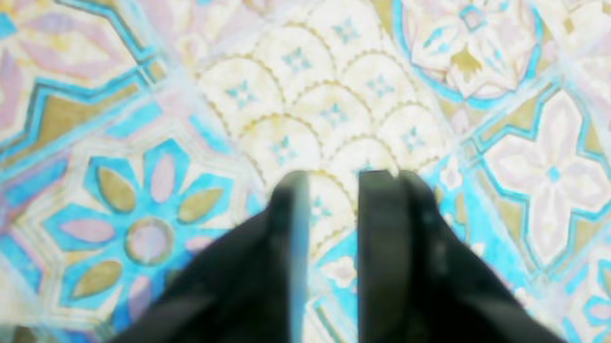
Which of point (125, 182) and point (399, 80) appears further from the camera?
point (399, 80)

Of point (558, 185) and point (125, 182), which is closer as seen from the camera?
point (125, 182)

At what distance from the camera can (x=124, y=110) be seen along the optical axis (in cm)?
20.2

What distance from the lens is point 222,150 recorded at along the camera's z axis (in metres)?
0.210

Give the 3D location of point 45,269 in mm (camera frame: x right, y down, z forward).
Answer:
(-89, 34, 183)

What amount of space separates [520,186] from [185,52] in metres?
0.166

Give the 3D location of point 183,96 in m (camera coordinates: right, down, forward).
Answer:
(-0.046, -0.028, 0.210)

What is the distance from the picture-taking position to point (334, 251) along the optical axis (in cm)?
21.5

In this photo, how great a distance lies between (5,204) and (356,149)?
13.2 centimetres

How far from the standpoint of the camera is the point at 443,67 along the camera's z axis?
0.250 meters

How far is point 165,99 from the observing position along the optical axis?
0.208 metres

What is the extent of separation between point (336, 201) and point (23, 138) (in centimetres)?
11.6

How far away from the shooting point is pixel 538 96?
26.5 centimetres

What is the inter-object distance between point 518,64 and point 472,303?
0.218 m

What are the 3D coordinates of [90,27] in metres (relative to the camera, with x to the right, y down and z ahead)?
(-0.077, -0.051, 0.205)

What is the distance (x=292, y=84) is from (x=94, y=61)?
0.074 metres

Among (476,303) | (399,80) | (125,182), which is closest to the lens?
(476,303)

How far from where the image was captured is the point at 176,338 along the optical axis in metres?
0.072

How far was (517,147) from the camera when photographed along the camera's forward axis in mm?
255

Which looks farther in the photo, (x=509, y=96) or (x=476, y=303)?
(x=509, y=96)

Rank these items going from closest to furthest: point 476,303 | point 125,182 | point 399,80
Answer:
point 476,303
point 125,182
point 399,80

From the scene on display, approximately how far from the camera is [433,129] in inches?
9.51

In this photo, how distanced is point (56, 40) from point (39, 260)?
0.257 ft
